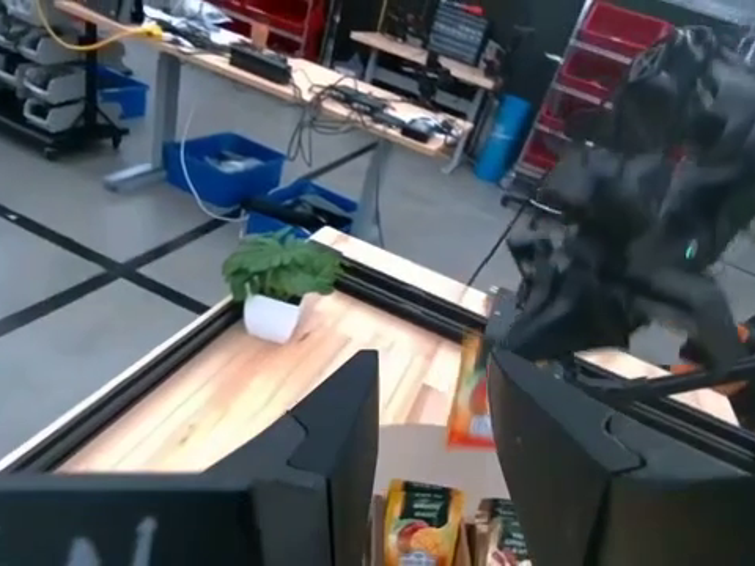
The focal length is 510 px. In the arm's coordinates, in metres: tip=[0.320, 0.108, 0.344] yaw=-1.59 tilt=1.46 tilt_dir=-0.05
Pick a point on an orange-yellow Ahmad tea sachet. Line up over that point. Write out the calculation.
Orange-yellow Ahmad tea sachet: pixel (422, 505)
Spot straight below the gripper: below the picture
Offset right in the picture ≈ 0.094 m
Offset up in the picture ≈ 0.202 m
Picture right, in the arm's axes = (cos(yaw), sin(yaw)) = (cos(-1.59), sin(-1.59)) = (-0.019, -1.000)
Picture up, in the arm's axes = (-sin(yaw), cos(yaw)) = (1.000, -0.019)
Move = offset right · picture right + offset up · picture up = 0.094 · (-0.019, -1.000) + 0.202 · (1.000, -0.019) = (0.200, -0.098) m
Target = tip + move = (0.320, 0.108) + (0.200, -0.098) = (0.520, 0.010) m
Distance to move = √(0.200² + (-0.098)²) = 0.223 m
Already lined up (within 0.02 m)? 0.223 ≥ 0.02, so no
